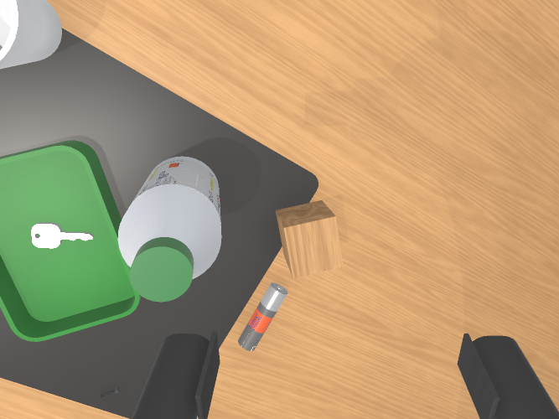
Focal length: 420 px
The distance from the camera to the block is 34.5 centimetres.
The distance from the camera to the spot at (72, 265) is 35.6 centimetres.
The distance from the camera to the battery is 39.0 centimetres.
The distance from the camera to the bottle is 22.8 centimetres.
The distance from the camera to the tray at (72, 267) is 35.7 centimetres.
